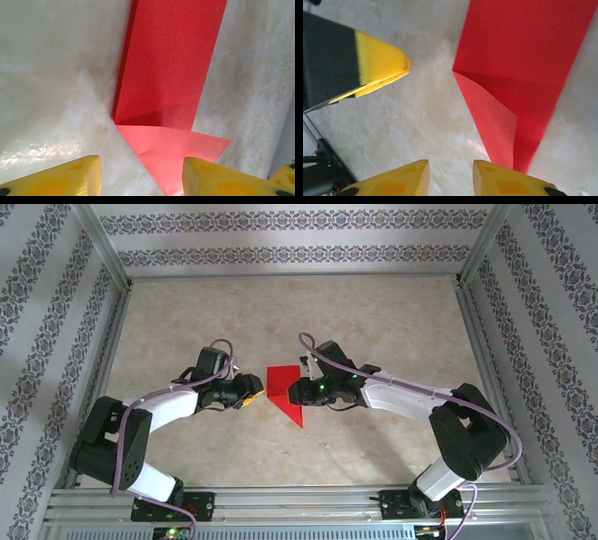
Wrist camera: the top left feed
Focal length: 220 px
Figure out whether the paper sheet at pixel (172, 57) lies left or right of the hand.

It's right for the paper sheet at pixel (172, 57).

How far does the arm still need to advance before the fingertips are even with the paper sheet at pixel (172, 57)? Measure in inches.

3.5 in in the pointing direction.

